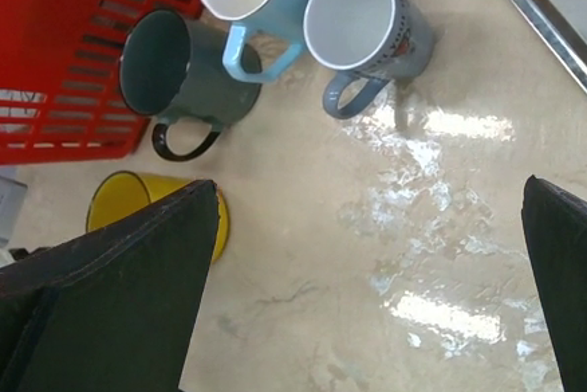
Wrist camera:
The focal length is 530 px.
If this image were rotated 180 degrees, which side of the dark green mug seen at (199, 89) would the gripper be on, left or right? Answer: Left
What sign is the dark green mug seen at (199, 89)'s horizontal offset from centre if leftward counts as positive, negative or positive? Answer: Positive
Measuring the yellow mug seen at (125, 192)'s sideways offset from the gripper along the camera's left-to-right axis, is it negative or positive? Answer: Negative
